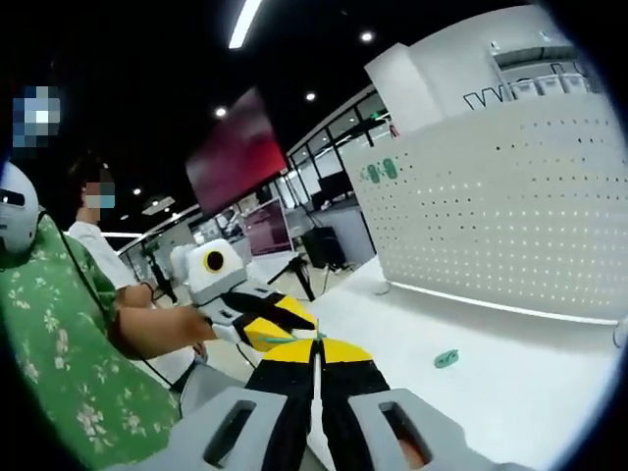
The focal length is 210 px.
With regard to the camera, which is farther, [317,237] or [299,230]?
[299,230]

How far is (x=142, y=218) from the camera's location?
4.148m

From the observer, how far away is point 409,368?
292 millimetres

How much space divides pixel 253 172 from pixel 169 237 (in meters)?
5.398

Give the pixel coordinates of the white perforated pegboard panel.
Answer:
(510, 226)

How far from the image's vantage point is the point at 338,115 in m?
3.886

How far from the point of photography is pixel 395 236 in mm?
479

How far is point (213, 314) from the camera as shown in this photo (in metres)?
0.193

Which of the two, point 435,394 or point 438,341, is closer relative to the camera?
point 435,394

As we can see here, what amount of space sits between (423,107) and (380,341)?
264.2 centimetres

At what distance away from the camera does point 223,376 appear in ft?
0.931

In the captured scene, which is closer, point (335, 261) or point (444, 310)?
point (444, 310)

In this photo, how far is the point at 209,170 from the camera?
811 millimetres

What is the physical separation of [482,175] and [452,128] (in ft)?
0.289

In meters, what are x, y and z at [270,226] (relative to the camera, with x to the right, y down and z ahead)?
(-0.207, -0.072, 0.893)

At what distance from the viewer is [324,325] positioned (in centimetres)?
52.4

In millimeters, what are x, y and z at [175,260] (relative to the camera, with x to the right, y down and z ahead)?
(-176, 22, 212)

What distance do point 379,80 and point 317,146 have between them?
281.6 centimetres
